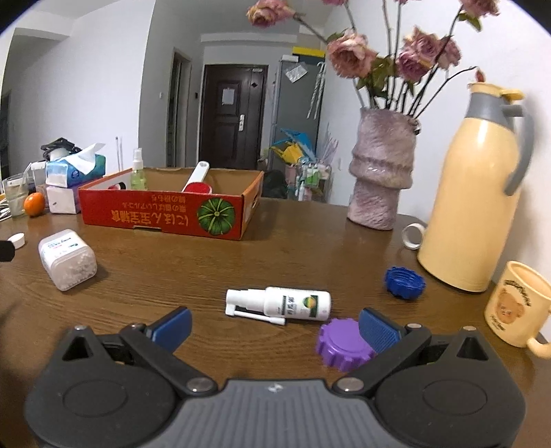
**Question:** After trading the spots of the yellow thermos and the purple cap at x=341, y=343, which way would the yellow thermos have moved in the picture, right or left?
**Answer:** left

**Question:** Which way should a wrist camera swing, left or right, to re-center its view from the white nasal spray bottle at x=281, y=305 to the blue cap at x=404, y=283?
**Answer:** right

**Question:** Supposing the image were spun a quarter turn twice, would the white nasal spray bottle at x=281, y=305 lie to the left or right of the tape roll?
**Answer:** right

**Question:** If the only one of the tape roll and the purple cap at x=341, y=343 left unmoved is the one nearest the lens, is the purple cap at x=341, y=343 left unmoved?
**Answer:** yes

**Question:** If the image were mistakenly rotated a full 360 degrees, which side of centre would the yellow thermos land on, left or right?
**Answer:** right

